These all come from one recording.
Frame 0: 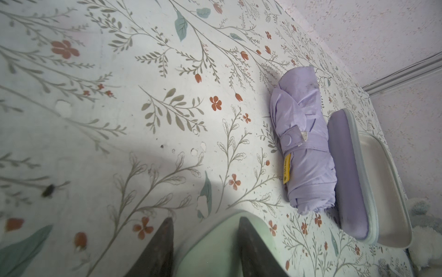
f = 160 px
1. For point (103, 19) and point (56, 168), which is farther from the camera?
Point (103, 19)
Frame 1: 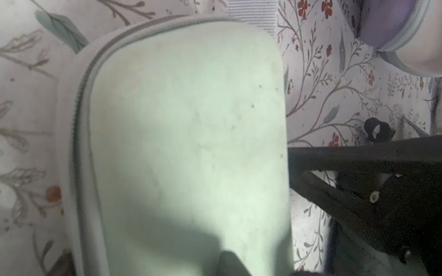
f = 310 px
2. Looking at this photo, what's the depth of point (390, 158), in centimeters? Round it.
Around 17 centimeters
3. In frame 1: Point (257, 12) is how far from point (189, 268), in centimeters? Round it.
Around 11 centimeters
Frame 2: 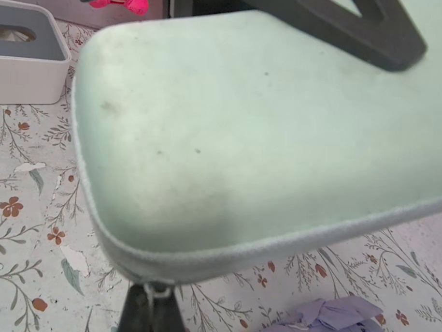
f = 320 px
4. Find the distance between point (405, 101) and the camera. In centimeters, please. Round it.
Around 12 centimeters
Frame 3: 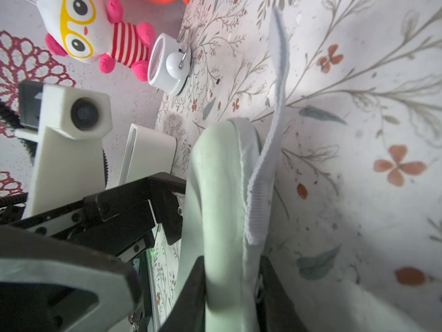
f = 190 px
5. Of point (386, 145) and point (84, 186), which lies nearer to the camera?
Point (386, 145)
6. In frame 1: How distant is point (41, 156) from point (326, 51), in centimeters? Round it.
Around 21 centimeters
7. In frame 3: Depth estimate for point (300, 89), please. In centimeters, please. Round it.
Around 11 centimeters
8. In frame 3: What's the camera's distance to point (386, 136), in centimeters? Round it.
Around 7 centimeters
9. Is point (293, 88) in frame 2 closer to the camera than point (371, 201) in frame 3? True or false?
False
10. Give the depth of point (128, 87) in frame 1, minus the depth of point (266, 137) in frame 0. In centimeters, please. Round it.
-11 centimeters
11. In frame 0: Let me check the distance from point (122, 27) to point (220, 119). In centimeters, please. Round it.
Around 11 centimeters
